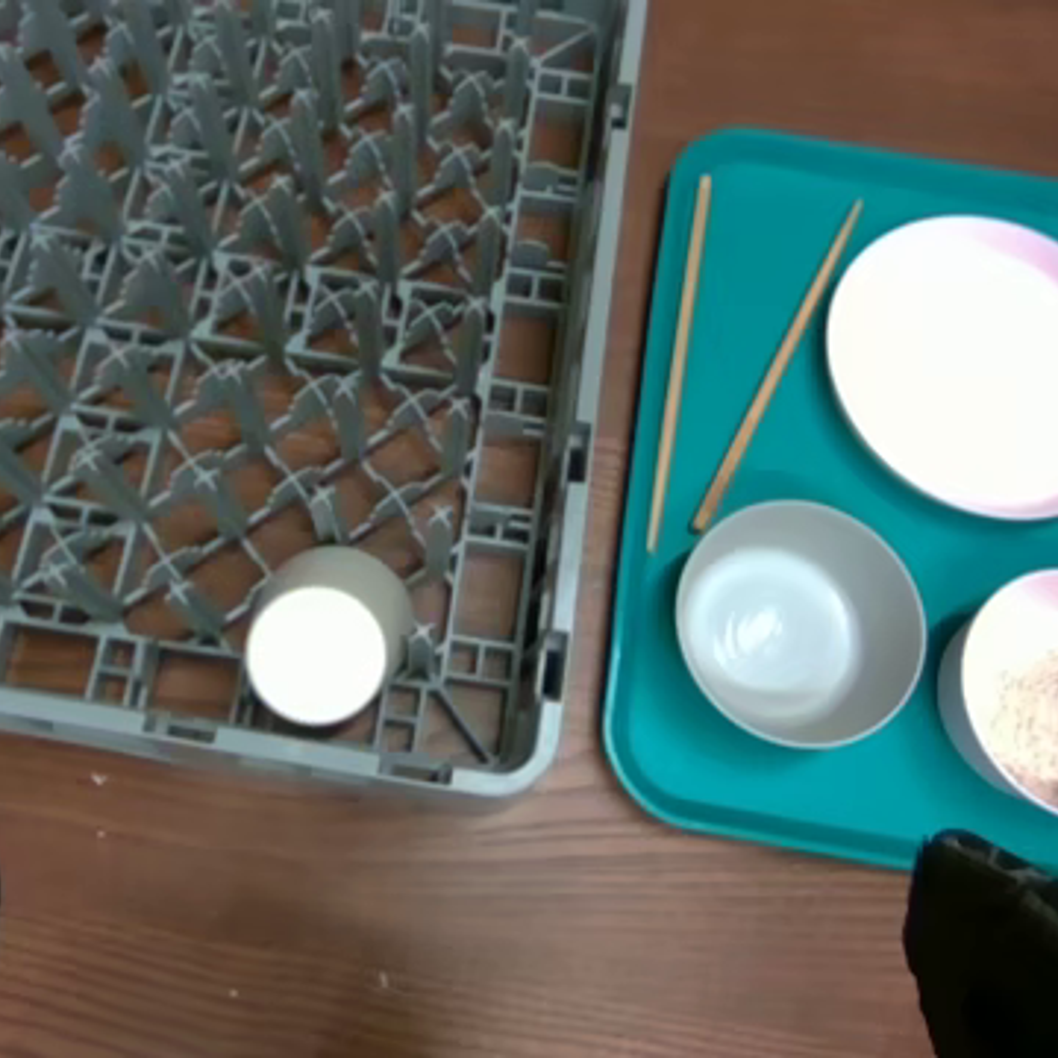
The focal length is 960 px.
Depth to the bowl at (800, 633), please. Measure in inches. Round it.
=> Depth: 19in.
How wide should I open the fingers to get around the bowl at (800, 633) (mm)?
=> About 117mm, judging by the image.
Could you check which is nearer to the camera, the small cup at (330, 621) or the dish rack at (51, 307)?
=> It looks like the small cup is nearer.
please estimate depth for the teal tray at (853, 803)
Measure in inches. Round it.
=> I'd say 19in.
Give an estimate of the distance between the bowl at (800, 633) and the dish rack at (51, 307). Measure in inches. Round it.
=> Estimated: 17in.
